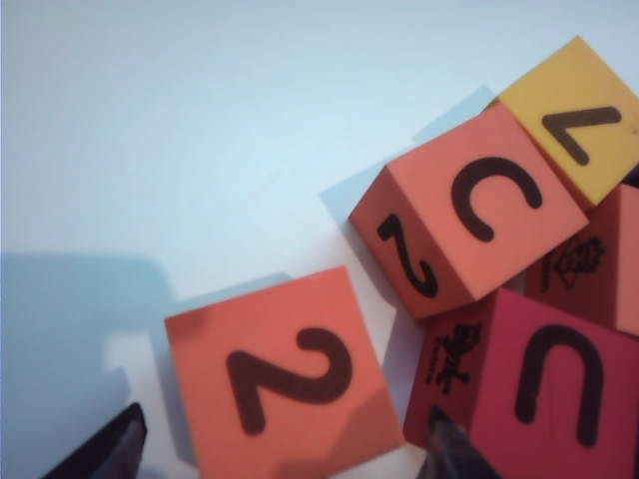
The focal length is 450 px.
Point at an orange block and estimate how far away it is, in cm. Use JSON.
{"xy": [287, 399], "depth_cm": 11.5}
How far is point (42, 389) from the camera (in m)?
0.149
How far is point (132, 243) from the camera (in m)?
0.167
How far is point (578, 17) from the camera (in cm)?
24.4
